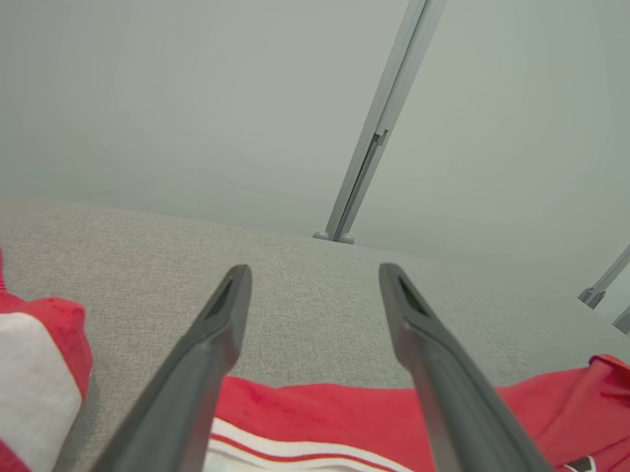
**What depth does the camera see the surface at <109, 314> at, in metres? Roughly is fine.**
Depth: 0.22 m.

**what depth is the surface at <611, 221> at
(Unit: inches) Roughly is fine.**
36 in or so.

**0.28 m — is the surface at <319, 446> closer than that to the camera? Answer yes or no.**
Yes.

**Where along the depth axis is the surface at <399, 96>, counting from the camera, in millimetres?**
Roughly 649 mm.

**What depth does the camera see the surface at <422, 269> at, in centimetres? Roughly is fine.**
Its depth is about 46 cm.

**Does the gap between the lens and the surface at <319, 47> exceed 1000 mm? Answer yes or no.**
No.

